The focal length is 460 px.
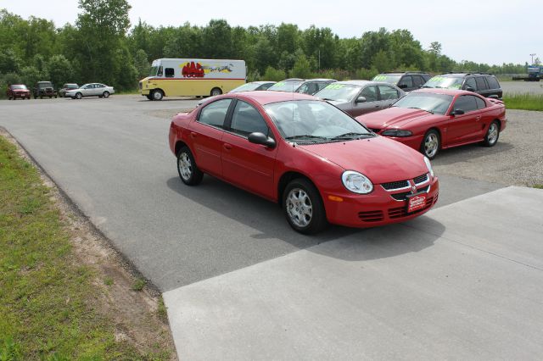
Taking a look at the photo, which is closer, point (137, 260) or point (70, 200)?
point (137, 260)

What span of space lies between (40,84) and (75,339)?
49.2 metres

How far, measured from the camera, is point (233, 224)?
226 inches

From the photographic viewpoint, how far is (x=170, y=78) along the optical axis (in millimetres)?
34844

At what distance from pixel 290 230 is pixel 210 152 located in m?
1.99

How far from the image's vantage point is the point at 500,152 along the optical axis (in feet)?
35.3

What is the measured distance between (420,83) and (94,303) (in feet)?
62.7

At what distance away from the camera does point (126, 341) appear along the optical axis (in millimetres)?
3305

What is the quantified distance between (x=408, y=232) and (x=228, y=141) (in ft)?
8.80

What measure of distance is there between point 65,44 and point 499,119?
76.5 m

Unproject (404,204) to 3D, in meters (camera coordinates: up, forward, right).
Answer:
(-0.27, 5.09, 1.47)

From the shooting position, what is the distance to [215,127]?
6824 mm

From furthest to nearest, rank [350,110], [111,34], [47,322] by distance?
[111,34] → [350,110] → [47,322]

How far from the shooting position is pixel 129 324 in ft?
11.6

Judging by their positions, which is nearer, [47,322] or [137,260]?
[47,322]

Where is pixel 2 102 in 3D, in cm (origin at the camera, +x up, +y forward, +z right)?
(658, 3850, -2260)

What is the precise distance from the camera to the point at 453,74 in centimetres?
1758

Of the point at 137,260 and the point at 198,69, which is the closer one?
the point at 137,260

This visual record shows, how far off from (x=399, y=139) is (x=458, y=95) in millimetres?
2526

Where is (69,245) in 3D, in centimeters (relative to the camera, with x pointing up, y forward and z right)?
(-70, 498, -219)

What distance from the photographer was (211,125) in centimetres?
692

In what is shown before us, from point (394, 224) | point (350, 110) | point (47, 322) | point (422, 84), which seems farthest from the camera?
point (422, 84)

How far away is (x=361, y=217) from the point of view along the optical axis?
496cm
